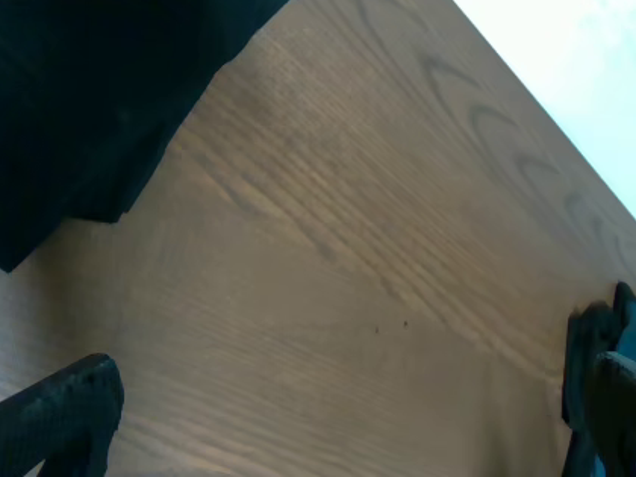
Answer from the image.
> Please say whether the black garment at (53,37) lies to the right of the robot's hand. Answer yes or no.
no
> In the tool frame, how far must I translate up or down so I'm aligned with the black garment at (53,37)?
4.1 cm up
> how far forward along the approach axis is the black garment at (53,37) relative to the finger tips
18.1 cm
